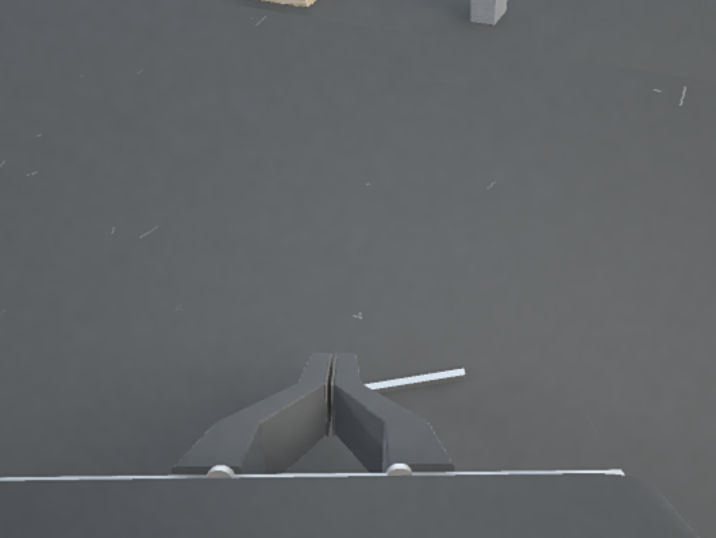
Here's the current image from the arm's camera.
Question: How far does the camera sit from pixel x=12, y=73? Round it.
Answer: Maybe 0.43 meters.

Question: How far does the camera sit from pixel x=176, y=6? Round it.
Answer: Maybe 0.43 meters.

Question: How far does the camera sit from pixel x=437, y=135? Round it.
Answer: Maybe 0.23 meters.

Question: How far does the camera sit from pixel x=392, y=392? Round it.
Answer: Maybe 0.16 meters.

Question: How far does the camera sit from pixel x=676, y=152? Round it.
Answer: Maybe 0.19 meters.

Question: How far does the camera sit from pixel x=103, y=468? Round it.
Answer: Maybe 0.17 meters.

